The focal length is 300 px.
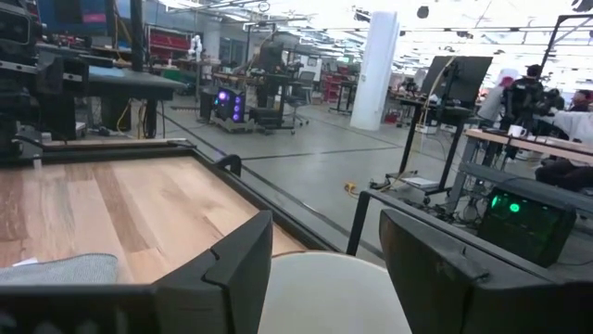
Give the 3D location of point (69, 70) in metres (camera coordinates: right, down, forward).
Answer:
(-0.364, -0.156, 0.477)

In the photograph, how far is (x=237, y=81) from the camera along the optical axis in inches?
202.47

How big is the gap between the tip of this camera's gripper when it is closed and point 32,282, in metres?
0.343

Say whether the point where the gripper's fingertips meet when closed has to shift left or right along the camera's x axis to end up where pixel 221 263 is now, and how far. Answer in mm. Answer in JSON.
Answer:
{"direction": "left", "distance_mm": 27}

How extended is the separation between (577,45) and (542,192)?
7.947ft

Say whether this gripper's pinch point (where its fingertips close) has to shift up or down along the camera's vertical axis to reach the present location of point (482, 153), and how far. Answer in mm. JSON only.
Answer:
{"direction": "up", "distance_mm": 161}

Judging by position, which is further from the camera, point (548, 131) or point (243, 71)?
point (243, 71)

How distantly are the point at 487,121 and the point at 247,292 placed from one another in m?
3.181

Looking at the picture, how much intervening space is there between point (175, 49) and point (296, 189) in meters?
3.705

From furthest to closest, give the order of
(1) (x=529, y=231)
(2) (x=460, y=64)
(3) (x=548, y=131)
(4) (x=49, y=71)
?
(2) (x=460, y=64), (3) (x=548, y=131), (1) (x=529, y=231), (4) (x=49, y=71)

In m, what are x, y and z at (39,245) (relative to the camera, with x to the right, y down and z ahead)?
(-0.321, 0.095, 0.371)

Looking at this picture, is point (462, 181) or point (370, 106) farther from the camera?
point (370, 106)

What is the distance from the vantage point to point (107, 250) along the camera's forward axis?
1.251 feet

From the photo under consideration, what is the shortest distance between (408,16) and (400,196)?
354.7cm

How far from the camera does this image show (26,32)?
441mm

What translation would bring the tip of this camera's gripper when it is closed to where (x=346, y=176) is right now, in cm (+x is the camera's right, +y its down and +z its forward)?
(57.8, 7.4, 347.7)

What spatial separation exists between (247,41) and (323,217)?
3.720 meters

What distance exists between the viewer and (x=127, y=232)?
0.425 meters

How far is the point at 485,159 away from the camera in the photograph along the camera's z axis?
2.694 meters

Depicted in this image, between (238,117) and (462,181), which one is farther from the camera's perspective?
(238,117)

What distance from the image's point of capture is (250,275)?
7.5cm

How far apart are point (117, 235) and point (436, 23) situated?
5.787 metres

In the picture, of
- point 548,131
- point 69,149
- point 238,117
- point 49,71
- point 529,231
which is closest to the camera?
point 49,71

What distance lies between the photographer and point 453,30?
477.8 cm

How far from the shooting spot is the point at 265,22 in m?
5.250

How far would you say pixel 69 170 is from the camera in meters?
0.590

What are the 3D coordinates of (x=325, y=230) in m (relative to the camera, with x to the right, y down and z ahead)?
(0.218, 0.473, 2.322)
